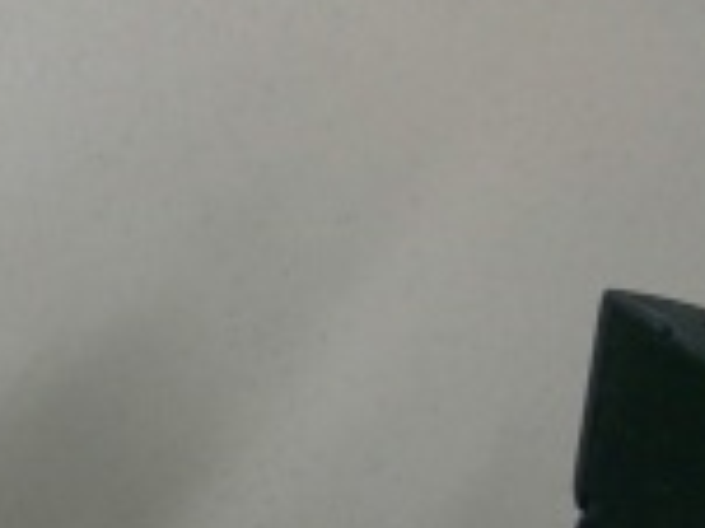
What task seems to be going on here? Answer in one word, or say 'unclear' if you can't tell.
Unclear
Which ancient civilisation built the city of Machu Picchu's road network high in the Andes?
The Inca built it.
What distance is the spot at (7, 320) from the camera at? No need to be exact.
140 mm
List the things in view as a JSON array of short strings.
["plain grey surface", "dark gripper finger"]
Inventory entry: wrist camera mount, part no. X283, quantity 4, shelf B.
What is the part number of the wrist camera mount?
Part no. X283
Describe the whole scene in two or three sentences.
The view is mostly a plain, pale grey surface with soft shadows across it. A dark, blocky piece, probably a gripper finger, comes in at the lower right edge. Nothing is being held that can be seen.
